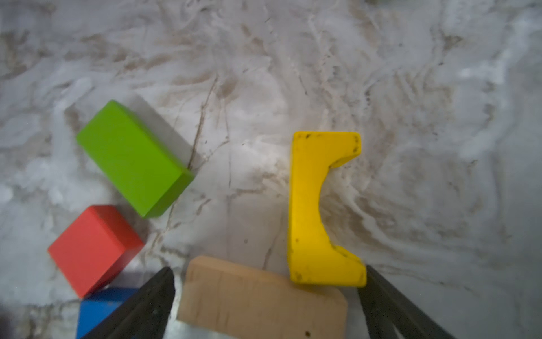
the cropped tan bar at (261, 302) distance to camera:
3.5 inches
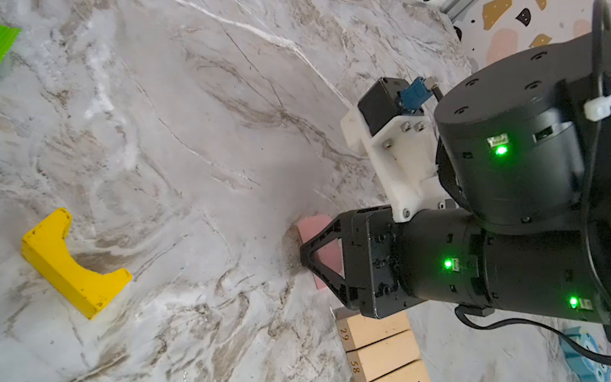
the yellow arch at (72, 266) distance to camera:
8.3 inches
